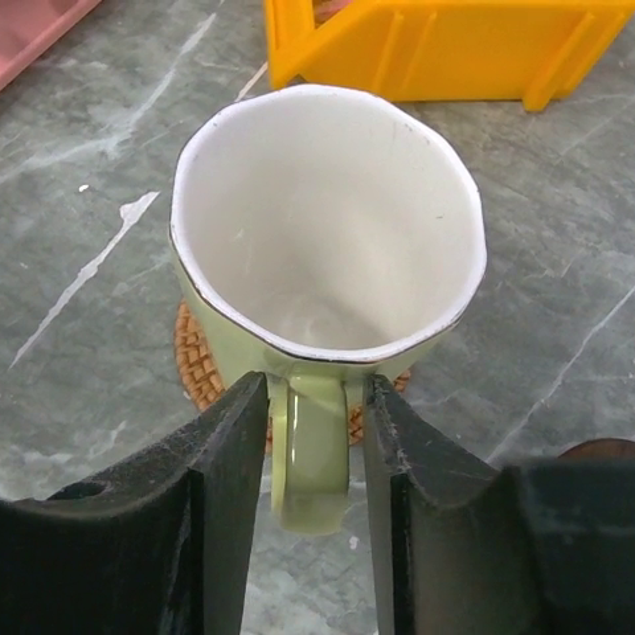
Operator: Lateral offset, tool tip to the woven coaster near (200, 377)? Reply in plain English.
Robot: Best guess: 5.3 cm left.
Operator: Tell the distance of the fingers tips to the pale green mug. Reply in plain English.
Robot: 6.2 cm, roughly.
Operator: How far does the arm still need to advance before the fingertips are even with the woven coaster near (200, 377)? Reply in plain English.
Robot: Looks like 5.5 cm.
